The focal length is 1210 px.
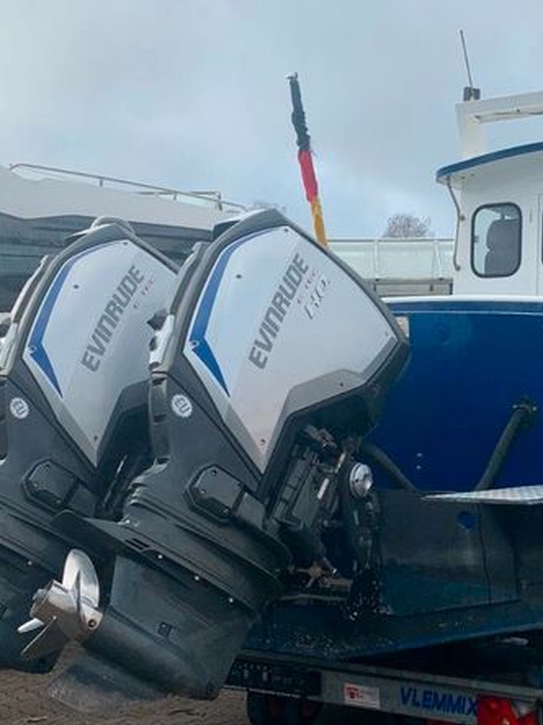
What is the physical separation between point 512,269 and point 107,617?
516cm

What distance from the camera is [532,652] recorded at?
178 inches

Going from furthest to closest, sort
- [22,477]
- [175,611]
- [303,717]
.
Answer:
[303,717] → [22,477] → [175,611]

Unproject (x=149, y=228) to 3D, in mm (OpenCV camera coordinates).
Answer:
(-839, -929, 8596)

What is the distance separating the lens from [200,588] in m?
3.58

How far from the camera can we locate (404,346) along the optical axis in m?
4.13

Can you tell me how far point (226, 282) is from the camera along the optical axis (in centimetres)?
380

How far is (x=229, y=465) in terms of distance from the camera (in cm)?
364

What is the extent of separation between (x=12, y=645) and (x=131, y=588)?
2.47 ft

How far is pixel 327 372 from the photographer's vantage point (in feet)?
12.8

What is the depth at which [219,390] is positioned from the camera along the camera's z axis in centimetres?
366

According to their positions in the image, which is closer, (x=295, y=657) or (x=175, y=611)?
(x=175, y=611)

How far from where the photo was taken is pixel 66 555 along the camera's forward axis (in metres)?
4.19

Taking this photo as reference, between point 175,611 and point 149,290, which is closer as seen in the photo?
point 175,611

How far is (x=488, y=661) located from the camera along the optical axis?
4.66m

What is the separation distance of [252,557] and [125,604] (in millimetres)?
414

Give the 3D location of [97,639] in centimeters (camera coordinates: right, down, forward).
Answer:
(-49, 78, 346)

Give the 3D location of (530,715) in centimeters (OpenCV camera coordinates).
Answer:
(97, 133, 446)

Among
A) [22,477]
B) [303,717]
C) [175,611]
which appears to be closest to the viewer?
[175,611]

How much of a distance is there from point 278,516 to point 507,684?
1.39m

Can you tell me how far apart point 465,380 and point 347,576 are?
86 cm

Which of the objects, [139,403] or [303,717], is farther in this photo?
[303,717]

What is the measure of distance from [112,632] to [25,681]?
3924 millimetres
